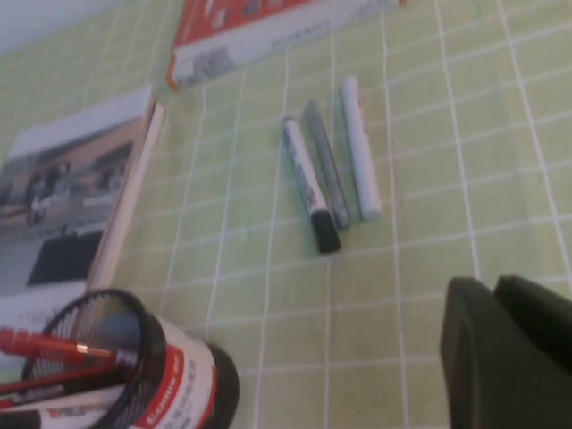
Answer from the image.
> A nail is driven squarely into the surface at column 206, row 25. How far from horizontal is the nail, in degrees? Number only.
89
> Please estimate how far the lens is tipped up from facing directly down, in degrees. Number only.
44
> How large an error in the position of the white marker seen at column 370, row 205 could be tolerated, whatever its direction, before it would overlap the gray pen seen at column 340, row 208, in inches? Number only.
0.3
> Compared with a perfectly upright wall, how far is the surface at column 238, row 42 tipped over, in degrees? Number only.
30
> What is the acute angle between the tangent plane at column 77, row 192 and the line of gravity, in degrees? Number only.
88
